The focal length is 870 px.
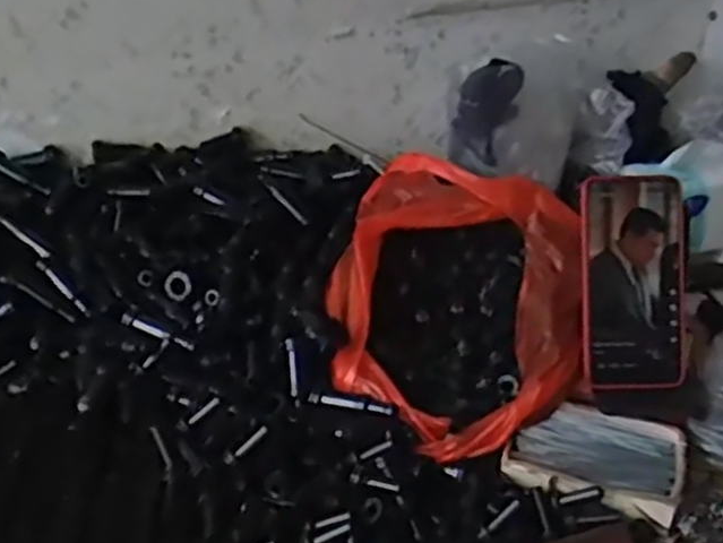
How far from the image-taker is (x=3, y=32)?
80.5 centimetres

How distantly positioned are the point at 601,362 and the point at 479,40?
43.3 centimetres

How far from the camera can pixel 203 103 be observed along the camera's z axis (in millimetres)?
897

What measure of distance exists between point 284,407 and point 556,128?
17.83 inches

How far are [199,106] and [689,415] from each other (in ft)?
1.828

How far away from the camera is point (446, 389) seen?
0.673 metres

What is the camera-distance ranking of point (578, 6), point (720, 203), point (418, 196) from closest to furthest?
point (418, 196) < point (720, 203) < point (578, 6)

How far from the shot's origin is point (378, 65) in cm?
93.9

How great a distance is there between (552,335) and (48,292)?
17.00 inches

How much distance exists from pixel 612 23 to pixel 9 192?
0.692m

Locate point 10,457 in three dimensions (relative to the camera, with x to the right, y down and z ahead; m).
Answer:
(-0.246, 0.131, 0.615)

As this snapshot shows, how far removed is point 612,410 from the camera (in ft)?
2.198

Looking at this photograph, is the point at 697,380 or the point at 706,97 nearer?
the point at 697,380

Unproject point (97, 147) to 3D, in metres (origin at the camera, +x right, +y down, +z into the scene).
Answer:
(-0.266, -0.125, 0.883)

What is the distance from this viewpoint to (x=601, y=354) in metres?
0.668

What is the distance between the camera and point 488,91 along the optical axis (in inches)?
33.32

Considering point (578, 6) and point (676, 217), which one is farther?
point (578, 6)

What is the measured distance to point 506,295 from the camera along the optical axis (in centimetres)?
73.6

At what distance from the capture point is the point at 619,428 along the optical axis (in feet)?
2.202

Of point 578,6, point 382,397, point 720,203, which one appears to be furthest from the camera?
point 578,6

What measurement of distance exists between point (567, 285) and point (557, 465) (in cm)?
15.0

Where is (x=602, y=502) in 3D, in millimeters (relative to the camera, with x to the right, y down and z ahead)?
(171, 164, 611)
